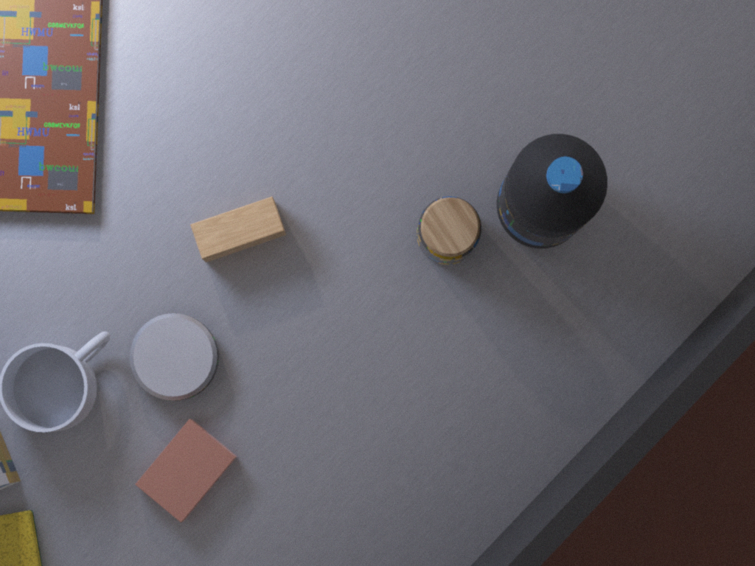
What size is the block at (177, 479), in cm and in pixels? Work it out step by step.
Real size ≈ 8.3 cm
Edge pixels: (158, 503), (213, 437)
Apparent size = √((213 − 158)² + (503 − 437)²) = 86 px
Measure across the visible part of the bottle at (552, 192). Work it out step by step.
Real size ≈ 8.5 cm
Edge pixels: (516, 157), (584, 224)
Apparent size = √((584 − 516)² + (224 − 157)²) = 95 px
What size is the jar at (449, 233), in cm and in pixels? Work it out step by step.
Real size ≈ 6.6 cm
Edge pixels: (449, 197), (449, 264)
Apparent size = 264 − 197 = 67 px
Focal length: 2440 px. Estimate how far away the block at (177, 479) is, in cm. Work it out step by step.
Distance from the camera = focal length × real size / apparent size = 2440 × 8.3 / 86 = 235.5 cm
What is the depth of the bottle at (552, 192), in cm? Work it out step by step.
Distance from the camera = focal length × real size / apparent size = 2440 × 8.5 / 95 = 218.3 cm
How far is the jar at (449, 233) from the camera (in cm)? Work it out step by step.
Distance from the camera = focal length × real size / apparent size = 2440 × 6.6 / 67 = 240.4 cm
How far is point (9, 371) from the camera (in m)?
2.355
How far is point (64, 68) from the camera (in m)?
2.399
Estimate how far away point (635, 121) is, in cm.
242.1
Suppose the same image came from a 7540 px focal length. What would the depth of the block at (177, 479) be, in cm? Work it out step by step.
Distance from the camera = focal length × real size / apparent size = 7540 × 8.3 / 86 = 727.7 cm
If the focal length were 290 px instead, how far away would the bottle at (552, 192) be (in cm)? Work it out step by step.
Distance from the camera = focal length × real size / apparent size = 290 × 8.5 / 95 = 25.9 cm
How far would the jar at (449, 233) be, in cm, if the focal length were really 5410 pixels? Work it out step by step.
Distance from the camera = focal length × real size / apparent size = 5410 × 6.6 / 67 = 532.9 cm
